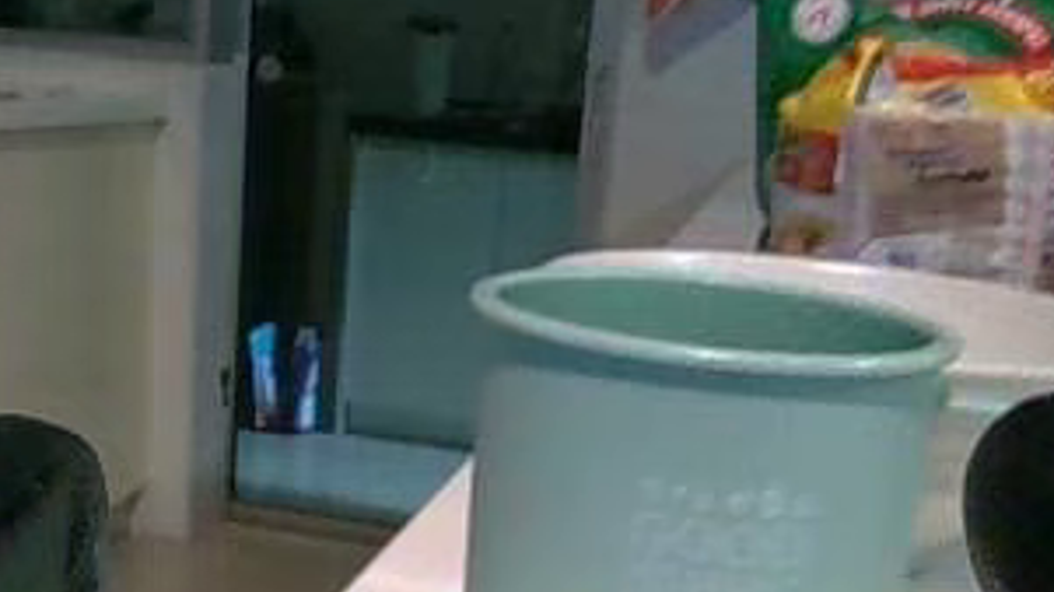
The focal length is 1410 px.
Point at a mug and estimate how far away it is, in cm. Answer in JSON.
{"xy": [702, 548], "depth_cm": 22.5}
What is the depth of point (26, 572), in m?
0.08
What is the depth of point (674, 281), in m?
0.29
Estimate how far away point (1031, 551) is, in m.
0.09
